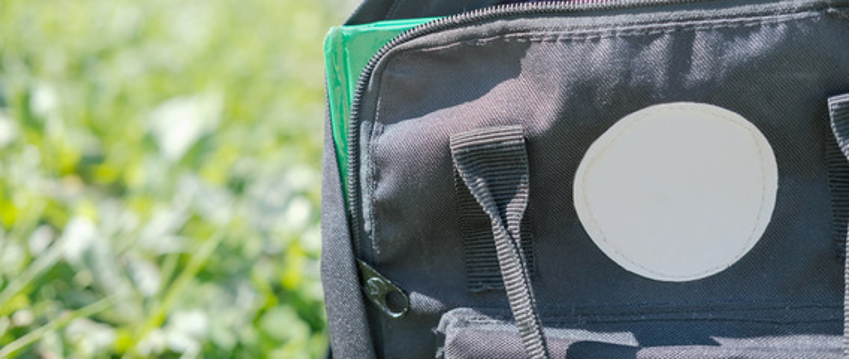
How far from the camera would you say the zipper slider is, in millimetres? Number only. -> 539
Distance between the white circular patch seen at column 677, row 190 and the zipper slider seen at column 383, row 292 please
I need it in millimetres. Number only. -> 109
how far away is pixel column 543, row 130 from the camera in this shot
I need it in millimetres. Number only. -> 511
I want to know how far the white circular patch is from the camera. I need it in millimetres. Number only. -> 515
Straight-line distance, pixel column 795, row 196 to pixel column 543, row 130, in millimetres? Number only. -> 88
How far into the scene is pixel column 795, row 196, counting from the camera, in millimetres? Number only. -> 513
